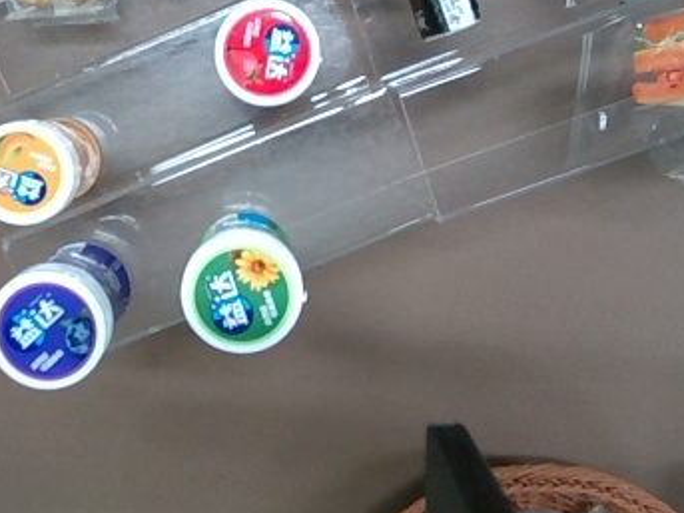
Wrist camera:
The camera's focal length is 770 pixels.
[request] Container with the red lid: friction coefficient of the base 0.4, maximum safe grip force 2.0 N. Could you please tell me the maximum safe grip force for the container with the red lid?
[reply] The maximum safe grip force for that container is 2.0 N.
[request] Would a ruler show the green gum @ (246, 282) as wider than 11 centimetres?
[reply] no
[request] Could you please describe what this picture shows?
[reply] Several small round containers with colourful lids sit on clear stepped plastic shelves above a brown surface, with a sandwich-like item at the right and part of a woven basket at the bottom.
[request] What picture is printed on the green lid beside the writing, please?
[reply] A yellow flower
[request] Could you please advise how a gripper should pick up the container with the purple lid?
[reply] Grasp it gently around its sides and lift it straight up, clear of the plastic shelf.
